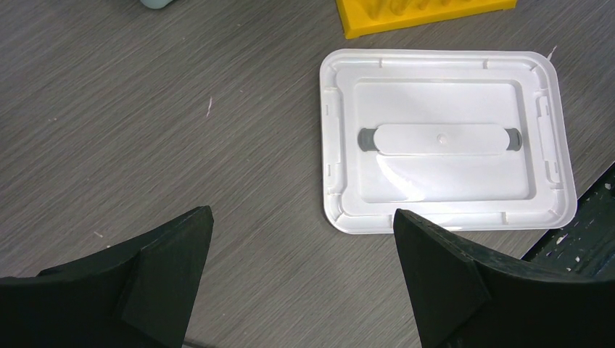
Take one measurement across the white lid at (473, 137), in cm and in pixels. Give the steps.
Physical size ~ 29.0 cm
Edges: (323, 142), (565, 135)
Size in pixels = sqrt((565 - 323)**2 + (142 - 135)**2) = 242 px
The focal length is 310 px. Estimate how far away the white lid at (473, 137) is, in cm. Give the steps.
Depth = focal length * physical size / size in pixels = 310 * 29.0 / 242 = 37.1 cm
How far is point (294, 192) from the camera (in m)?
0.36
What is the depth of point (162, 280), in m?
0.10
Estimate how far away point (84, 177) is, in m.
0.35
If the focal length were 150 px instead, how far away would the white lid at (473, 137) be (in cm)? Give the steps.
Depth = focal length * physical size / size in pixels = 150 * 29.0 / 242 = 18.0 cm
